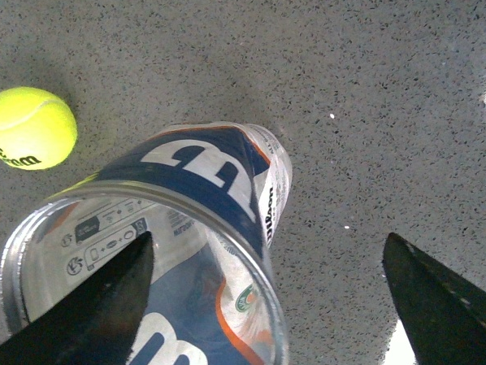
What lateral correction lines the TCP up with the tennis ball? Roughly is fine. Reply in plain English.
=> For the tennis ball: 165 mm to the left.
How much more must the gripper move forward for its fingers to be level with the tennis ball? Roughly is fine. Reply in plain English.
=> Approx. 152 mm.
